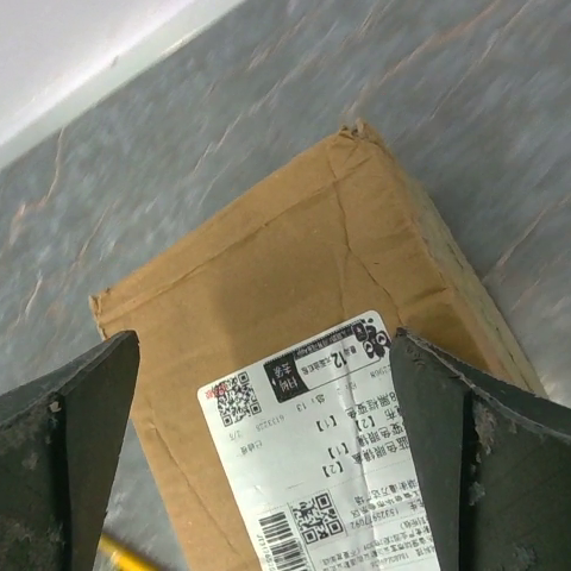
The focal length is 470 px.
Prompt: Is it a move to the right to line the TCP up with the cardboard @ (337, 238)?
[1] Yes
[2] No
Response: [1]

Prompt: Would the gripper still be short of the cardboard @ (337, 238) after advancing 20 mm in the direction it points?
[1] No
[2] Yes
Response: [2]

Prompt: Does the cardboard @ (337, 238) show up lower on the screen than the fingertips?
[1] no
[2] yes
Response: [1]

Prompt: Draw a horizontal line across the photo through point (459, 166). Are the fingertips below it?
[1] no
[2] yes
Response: [2]

